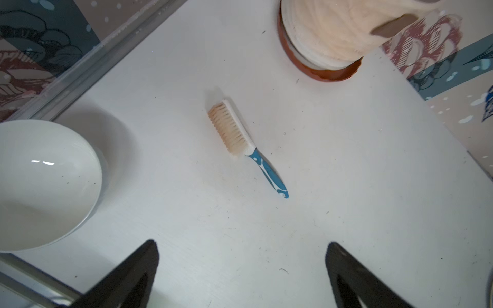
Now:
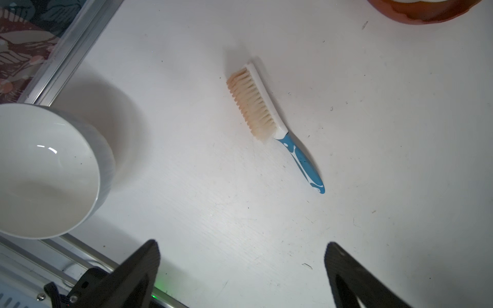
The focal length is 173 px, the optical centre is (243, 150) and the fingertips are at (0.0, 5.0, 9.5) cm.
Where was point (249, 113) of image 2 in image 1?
[226, 134]
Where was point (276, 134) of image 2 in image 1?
[247, 150]
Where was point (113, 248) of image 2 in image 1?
[86, 278]
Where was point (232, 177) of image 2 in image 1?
[213, 190]
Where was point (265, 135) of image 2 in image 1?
[239, 150]
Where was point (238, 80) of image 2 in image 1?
[218, 110]
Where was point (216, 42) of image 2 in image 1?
[198, 85]
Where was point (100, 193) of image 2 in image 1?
[95, 204]
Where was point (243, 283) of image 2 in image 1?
[227, 300]
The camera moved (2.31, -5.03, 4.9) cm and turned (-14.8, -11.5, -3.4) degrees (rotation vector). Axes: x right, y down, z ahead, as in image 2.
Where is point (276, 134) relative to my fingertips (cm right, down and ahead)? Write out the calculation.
Match in image 1: (247, 150)
Lens distortion: small
With the camera's turn undone = (247, 150) rotated by (14.8, 11.5, 3.4) degrees = (285, 105)
Disparity in y = 105 - 134 = -29 px
Pixels from centre = 105 - 150 = -45 px
Depth = (focal length * move down - pixels from centre * move ahead) / disparity = (173 * (-5.03) - (-45) * 4.9) / (-29) = (-870.19 - (-220.5)) / (-29) = -649.69 / (-29) = 22.4 cm
Right of the camera ~ 4.3 cm
Down from the camera ~ -1.9 cm
Offset = (right, down, depth) - fingertips = (4.3, -1.9, 22.4) - (0.0, 5.0, 9.5) = (4.3, -6.9, 12.9) cm
If I closed now, would that point be between the fingertips? no
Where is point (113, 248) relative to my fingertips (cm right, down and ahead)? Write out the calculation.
Match in image 1: (86, 278)
Lens distortion: small
With the camera's turn undone = (86, 278) rotated by (14.8, 11.5, 3.4) degrees = (150, 202)
Disparity in y = 202 - 248 = -46 px
Pixels from centre = 202 - 150 = 52 px
Depth = (focal length * move down - pixels from centre * move ahead) / disparity = (173 * (-5.03) - 52 * 4.9) / (-46) = (-870.19 - 254.8) / (-46) = -1124.99 / (-46) = 24.5 cm
Right of the camera ~ -18.5 cm
Down from the camera ~ 13.0 cm
Offset = (right, down, depth) - fingertips = (-18.5, 13.0, 24.5) - (0.0, 5.0, 9.5) = (-18.5, 8.0, 15.0) cm
If I closed now, would that point be between the fingertips? no
